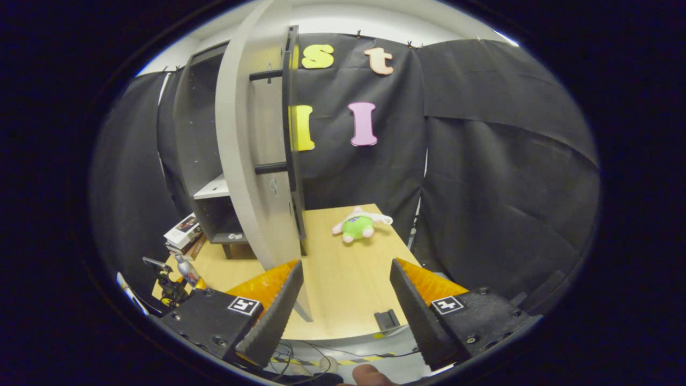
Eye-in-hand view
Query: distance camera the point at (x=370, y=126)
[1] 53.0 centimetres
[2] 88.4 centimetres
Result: [2]
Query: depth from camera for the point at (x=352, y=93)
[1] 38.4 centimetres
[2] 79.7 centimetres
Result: [2]
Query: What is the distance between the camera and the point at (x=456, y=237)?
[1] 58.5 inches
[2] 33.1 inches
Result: [2]
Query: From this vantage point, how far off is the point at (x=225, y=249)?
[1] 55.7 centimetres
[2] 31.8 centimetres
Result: [1]
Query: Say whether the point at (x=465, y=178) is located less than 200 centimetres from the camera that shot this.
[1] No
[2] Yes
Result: [2]
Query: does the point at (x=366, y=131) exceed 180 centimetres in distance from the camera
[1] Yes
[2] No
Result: [2]
